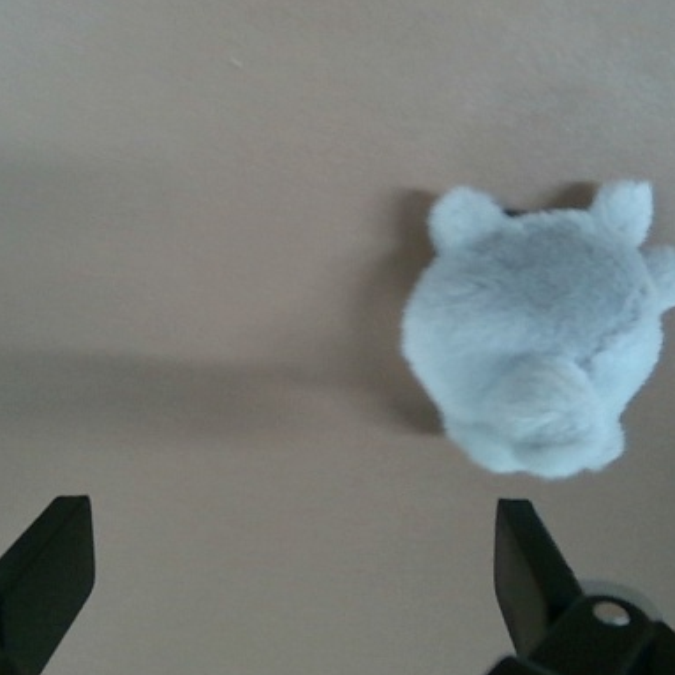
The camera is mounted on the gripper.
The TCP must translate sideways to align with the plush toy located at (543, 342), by 6.9 cm to the right.
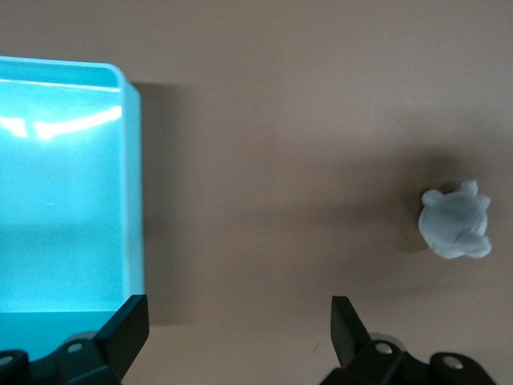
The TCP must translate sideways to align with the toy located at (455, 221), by 26.3 cm to the right.
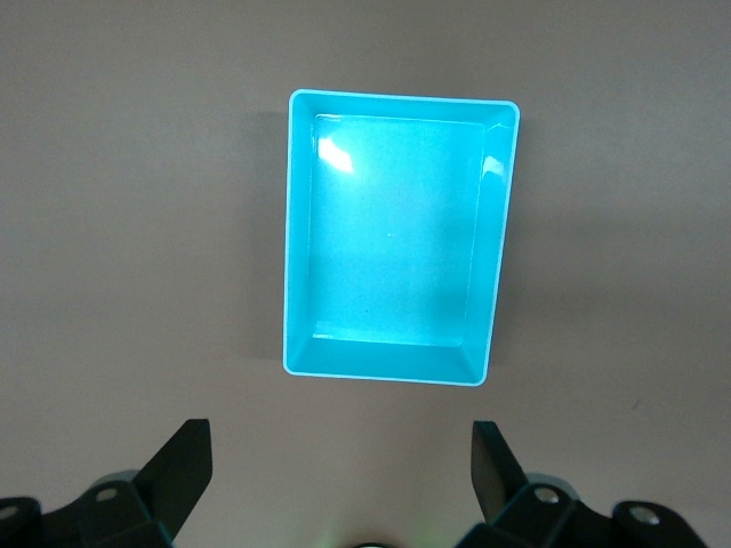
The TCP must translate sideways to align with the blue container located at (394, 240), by 4.3 cm to the right.
